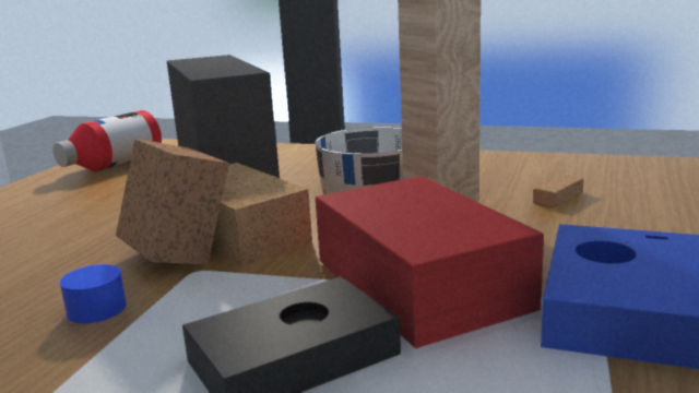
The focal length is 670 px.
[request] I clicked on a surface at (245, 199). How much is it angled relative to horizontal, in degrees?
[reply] 0 degrees
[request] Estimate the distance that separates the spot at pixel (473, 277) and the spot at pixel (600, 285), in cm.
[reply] 7.4 cm
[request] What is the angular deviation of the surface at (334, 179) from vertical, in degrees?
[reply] 5 degrees
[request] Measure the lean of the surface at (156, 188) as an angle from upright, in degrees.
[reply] 20 degrees
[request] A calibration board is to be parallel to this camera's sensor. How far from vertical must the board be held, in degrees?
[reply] 19 degrees
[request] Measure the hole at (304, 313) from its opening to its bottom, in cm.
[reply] 0.6 cm
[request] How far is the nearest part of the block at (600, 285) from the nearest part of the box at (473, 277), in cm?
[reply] 0.4 cm
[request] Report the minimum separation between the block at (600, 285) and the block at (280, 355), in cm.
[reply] 8.3 cm
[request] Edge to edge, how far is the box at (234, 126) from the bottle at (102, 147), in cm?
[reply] 4.7 cm
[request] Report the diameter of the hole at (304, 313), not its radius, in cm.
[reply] 3.0 cm
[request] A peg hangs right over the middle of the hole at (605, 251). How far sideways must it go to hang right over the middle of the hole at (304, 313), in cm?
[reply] 20.3 cm
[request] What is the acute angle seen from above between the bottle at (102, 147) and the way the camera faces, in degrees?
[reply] 38 degrees
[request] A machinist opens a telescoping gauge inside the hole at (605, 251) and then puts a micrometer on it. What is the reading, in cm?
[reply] 3.8 cm
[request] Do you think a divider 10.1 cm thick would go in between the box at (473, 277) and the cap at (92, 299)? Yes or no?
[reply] yes
